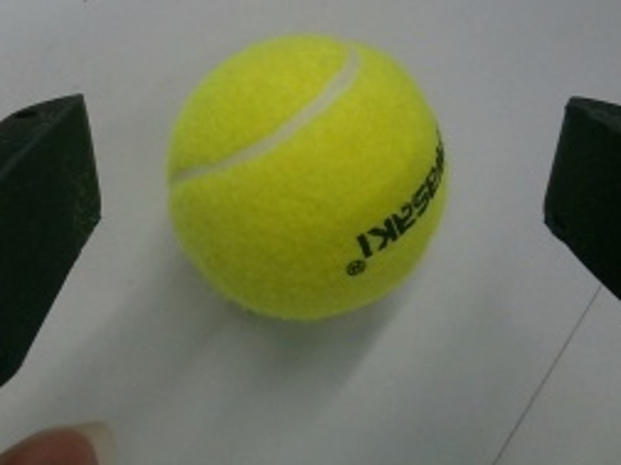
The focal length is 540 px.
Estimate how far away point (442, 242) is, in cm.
16.4
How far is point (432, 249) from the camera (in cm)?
16.3
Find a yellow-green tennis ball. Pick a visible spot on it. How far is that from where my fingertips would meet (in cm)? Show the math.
Where the fingertips would meet: at (311, 146), depth ≈ 10.8 cm
Yellow-green tennis ball: at (309, 195), depth ≈ 10.1 cm
Ahead = object depth - fingertip depth = 10.1 - 10.8 = -0.7 cm
Right of the fingertips ≈ -0.1 cm
Down from the fingertips ≈ 0.9 cm
Straight-line distance = √(ahead² + right² + down²) = √((-0.7)² + (-0.1)² + 0.9²) = 1.1 cm
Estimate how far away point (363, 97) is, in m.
0.107
